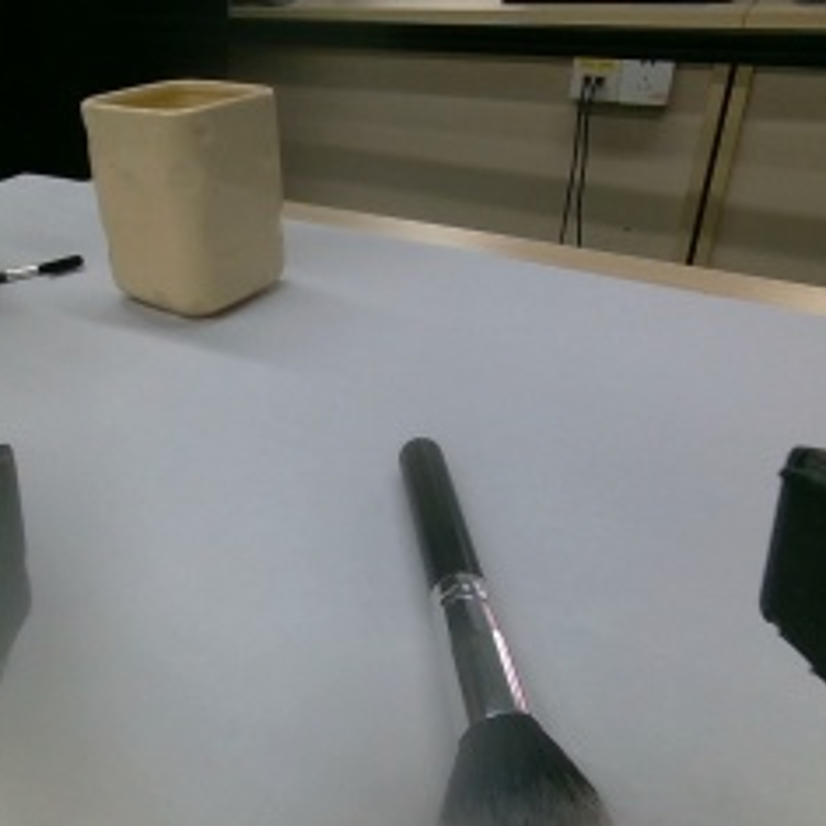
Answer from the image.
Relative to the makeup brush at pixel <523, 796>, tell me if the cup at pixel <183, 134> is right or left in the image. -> left
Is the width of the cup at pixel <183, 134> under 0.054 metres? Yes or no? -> no
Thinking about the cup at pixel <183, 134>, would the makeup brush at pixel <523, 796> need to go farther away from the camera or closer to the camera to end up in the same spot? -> farther
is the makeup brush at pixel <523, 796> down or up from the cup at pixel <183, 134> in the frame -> down
